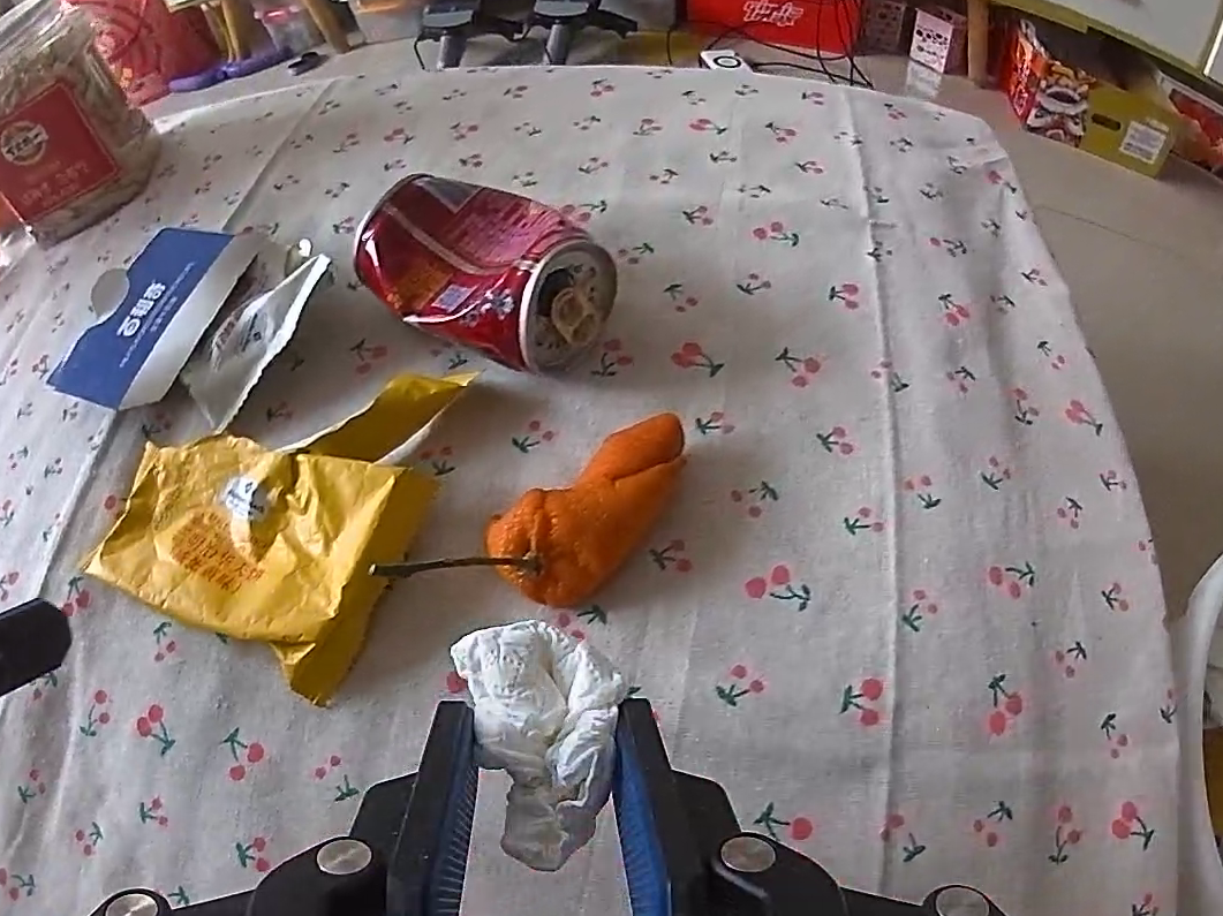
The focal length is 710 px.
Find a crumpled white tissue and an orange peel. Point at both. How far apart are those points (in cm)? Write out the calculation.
Crumpled white tissue: at (546, 728), depth ≈ 11.2 cm
Orange peel: at (587, 516), depth ≈ 19.3 cm
Difference in the image plane ≈ 3.9 cm
Depth difference = 19.3 - 11.2 = 8.1 cm
Distance = sqrt(difference in the image plane^2 + depth difference^2) = sqrt(3.9^2 + 8.1^2) = 9.0 cm
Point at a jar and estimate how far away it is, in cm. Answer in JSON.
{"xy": [50, 129], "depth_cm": 27.6}
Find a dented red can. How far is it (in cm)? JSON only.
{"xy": [484, 272], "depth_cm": 22.8}
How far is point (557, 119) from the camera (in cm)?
31.2
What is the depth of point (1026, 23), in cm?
68.0
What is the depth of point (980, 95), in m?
0.816
